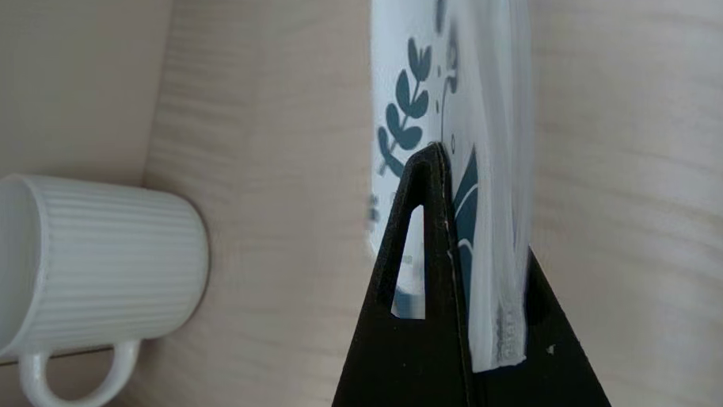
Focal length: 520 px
Operator: i need the depth for the mug at x=80, y=269
Robot: About 263 mm
Operator: i need the depth for point x=199, y=333
Robot: About 328 mm
Operator: i need the depth for point x=29, y=134
Robot: About 327 mm
Operator: i need the depth for point x=152, y=207
Robot: About 311 mm
Operator: i need the depth for point x=234, y=349
Robot: About 308 mm
Operator: i need the depth for point x=84, y=30
Robot: About 342 mm
Operator: how far apart point x=84, y=30 and the mug at x=80, y=269
Robot: About 170 mm
